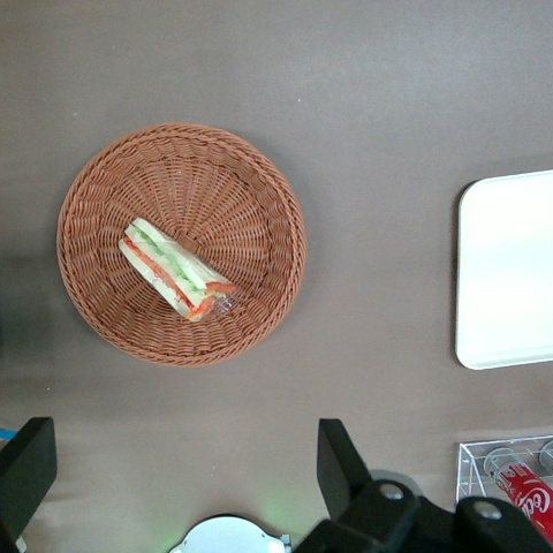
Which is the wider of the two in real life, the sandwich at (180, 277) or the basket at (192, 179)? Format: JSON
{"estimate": "basket"}

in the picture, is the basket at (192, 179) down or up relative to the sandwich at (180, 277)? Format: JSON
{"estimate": "up"}

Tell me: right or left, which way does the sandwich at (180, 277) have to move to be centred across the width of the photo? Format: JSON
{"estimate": "right"}

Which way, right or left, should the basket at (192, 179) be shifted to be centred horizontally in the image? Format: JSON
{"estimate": "right"}

